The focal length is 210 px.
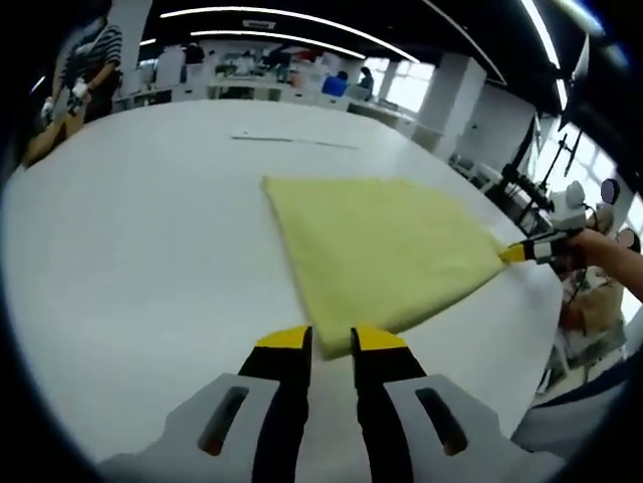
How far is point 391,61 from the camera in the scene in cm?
420.8

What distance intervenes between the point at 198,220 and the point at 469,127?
5.207m

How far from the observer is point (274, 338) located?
94 millimetres

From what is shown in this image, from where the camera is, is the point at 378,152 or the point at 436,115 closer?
the point at 378,152

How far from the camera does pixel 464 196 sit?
1.527 ft

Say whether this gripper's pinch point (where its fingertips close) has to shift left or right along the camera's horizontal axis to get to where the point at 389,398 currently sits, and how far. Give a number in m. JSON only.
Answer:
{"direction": "right", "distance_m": 0.021}

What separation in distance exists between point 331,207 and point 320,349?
15.8 centimetres

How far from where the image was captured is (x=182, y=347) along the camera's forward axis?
3.75 inches

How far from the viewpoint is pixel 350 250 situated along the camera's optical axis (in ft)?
0.646

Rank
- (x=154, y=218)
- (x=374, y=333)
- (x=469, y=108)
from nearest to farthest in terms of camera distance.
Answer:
(x=374, y=333), (x=154, y=218), (x=469, y=108)

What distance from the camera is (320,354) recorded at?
121 millimetres

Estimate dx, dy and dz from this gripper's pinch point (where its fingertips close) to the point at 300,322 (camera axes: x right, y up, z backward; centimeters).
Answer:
(-1.7, -0.7, -1.2)

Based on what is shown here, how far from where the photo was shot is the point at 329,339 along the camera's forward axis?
0.425 feet

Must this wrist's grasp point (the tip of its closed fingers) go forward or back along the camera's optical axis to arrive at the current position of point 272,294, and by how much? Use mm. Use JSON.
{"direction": "forward", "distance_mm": 22}

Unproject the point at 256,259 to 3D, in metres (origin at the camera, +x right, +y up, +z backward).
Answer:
(-0.060, -0.017, -0.166)

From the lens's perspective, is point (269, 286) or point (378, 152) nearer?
point (269, 286)

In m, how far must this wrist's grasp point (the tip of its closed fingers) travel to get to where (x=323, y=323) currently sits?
0.016

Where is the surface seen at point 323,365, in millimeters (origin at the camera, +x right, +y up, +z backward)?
(-5, -79, -115)

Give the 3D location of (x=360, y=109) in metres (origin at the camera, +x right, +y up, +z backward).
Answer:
(0.515, 2.211, -3.191)

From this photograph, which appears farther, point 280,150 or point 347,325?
point 280,150

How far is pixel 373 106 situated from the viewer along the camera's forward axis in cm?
261.7

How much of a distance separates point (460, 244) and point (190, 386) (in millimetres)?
338

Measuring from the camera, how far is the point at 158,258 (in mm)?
134

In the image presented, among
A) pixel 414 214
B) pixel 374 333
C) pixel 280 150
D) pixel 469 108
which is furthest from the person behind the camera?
pixel 469 108

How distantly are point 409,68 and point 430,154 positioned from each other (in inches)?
209.96

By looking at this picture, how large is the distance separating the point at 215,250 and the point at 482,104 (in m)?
5.338

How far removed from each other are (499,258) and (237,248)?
0.384 meters
